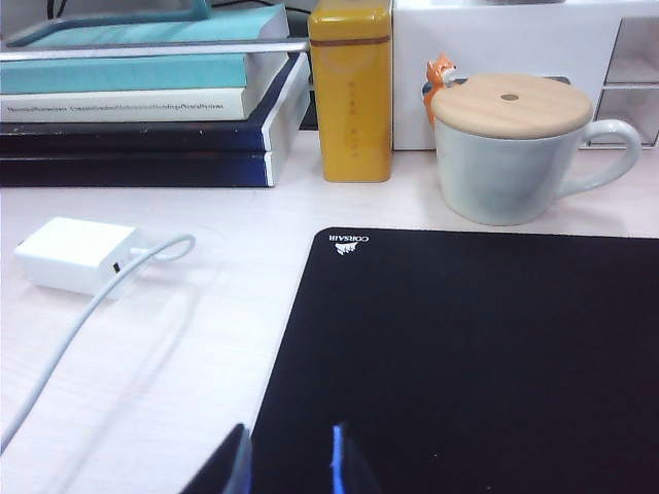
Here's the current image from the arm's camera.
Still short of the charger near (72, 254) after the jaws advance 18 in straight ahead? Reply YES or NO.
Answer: NO
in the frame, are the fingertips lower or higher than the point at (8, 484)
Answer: higher
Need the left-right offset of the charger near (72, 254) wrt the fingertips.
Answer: left by 16.0 cm
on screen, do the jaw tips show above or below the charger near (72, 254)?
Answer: below
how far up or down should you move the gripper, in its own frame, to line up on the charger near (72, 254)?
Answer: down by 7.8 cm
